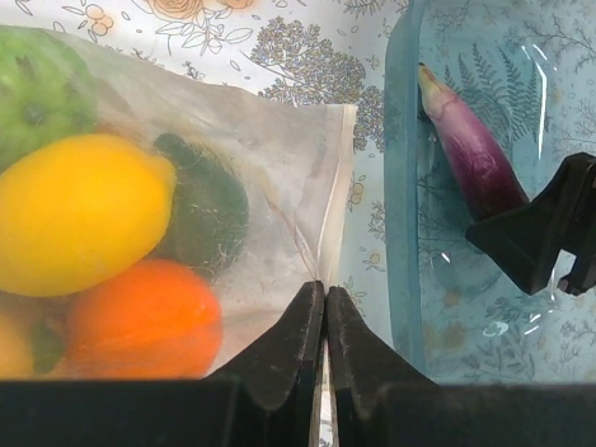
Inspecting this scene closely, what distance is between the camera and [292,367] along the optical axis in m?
0.084

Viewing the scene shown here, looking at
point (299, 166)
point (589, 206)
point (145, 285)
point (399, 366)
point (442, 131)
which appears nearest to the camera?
point (399, 366)

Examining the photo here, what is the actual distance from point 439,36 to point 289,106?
0.491ft

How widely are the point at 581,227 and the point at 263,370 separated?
29.4cm

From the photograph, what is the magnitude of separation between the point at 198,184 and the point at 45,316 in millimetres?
122

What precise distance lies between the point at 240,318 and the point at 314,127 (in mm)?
146

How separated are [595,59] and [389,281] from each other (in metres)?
0.323

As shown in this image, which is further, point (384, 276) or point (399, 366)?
point (384, 276)

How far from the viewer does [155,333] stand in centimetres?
26.2

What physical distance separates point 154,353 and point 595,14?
1.689 ft

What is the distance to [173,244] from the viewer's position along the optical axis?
0.323 metres

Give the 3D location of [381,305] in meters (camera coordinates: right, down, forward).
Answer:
(0.069, 0.067, 0.405)

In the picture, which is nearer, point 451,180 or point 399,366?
point 399,366

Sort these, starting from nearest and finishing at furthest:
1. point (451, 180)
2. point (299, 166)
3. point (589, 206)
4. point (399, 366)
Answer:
point (399, 366)
point (589, 206)
point (299, 166)
point (451, 180)

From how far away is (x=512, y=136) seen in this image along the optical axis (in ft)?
1.475

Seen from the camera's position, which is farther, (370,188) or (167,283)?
(370,188)

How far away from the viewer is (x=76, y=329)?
0.256 m

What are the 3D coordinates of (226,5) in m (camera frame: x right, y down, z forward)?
(-0.047, -0.145, 0.339)

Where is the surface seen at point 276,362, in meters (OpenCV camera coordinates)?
(-0.004, 0.024, 0.087)

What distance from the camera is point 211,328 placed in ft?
0.935

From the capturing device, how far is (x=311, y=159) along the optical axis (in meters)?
0.364

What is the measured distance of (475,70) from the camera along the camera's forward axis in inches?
16.78

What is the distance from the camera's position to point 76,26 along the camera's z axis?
305mm
